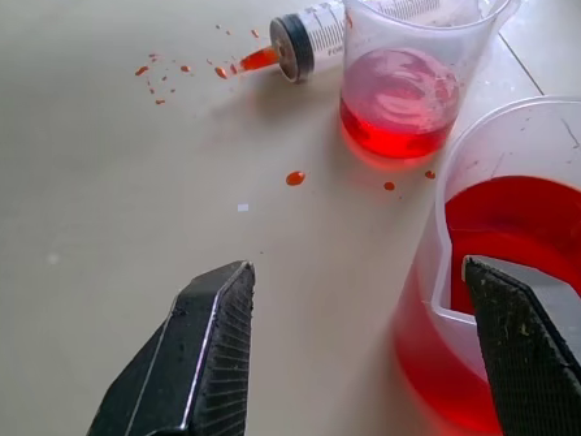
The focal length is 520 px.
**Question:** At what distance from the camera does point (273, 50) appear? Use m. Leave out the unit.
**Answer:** 0.313

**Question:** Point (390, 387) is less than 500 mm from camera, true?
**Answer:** yes

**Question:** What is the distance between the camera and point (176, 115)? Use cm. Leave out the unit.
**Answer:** 30.7

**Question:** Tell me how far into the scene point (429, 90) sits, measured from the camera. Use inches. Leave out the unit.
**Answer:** 9.8

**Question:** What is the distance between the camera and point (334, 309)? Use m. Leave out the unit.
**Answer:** 0.242

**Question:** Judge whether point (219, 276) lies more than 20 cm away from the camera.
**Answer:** no

